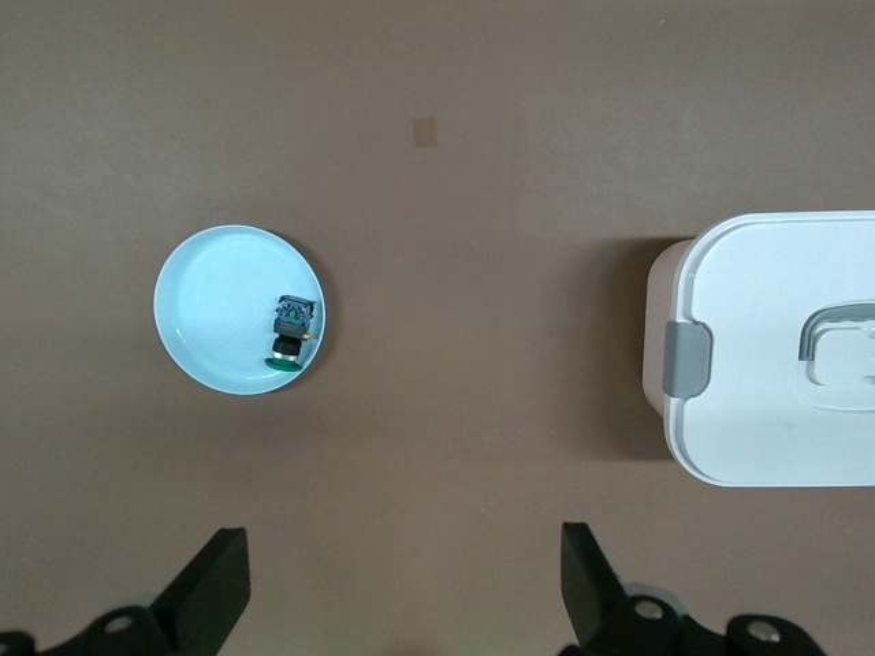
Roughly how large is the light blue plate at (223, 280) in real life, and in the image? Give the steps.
True span ~ 18.4 cm
Edges: (155, 310), (324, 310)
Apparent span = 324 - 155 = 169 px
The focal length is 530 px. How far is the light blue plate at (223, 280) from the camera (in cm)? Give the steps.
Distance = focal length * true span / apparent span = 530 * 18.4 / 169 = 57.7 cm
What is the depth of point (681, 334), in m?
0.433
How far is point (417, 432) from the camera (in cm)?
61.3
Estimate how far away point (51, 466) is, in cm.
62.4
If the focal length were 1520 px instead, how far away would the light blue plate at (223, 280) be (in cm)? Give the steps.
Distance = focal length * true span / apparent span = 1520 * 18.4 / 169 = 165.5 cm
